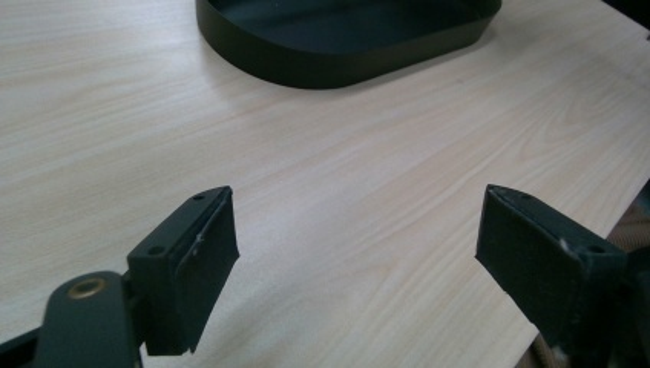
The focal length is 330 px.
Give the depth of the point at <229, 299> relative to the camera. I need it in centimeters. 14.3 cm
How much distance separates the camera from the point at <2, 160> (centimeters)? 15.2 cm
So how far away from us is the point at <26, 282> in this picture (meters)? 0.129 m
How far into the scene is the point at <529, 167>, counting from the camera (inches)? 9.3 in
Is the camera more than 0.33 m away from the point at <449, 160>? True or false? false
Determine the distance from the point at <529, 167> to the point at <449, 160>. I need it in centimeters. 6.5 cm
